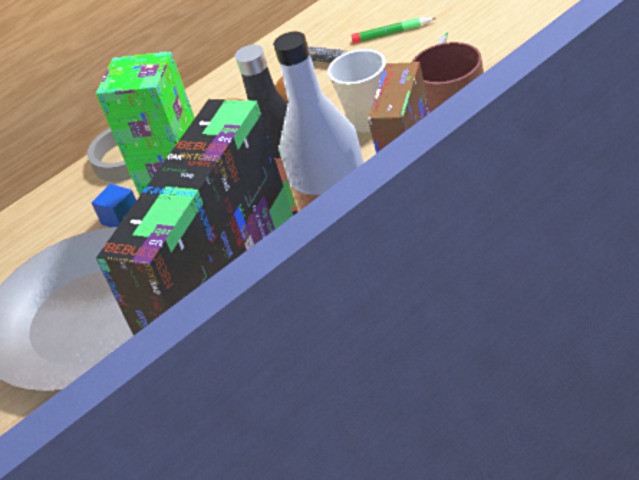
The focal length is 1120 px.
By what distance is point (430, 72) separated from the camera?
136.7cm

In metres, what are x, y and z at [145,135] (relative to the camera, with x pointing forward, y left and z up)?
(1.216, 0.189, 0.113)

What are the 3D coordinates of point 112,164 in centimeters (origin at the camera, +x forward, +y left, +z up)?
(141.1, 26.1, 9.5)

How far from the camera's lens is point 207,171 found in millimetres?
939

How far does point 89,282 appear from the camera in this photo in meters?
1.283

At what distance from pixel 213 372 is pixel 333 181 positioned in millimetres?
574

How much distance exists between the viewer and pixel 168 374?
0.488m

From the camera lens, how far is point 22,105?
5.173 ft

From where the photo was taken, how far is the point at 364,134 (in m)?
1.380

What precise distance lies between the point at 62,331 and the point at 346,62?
471 mm

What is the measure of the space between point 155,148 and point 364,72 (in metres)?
0.302

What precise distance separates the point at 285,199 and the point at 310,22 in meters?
0.597

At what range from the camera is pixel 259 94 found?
115.1cm

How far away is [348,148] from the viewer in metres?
1.055

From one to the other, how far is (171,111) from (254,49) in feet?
0.422

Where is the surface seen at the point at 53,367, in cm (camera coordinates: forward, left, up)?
(119.1, 28.3, -13.5)

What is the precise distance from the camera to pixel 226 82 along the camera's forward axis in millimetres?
1536
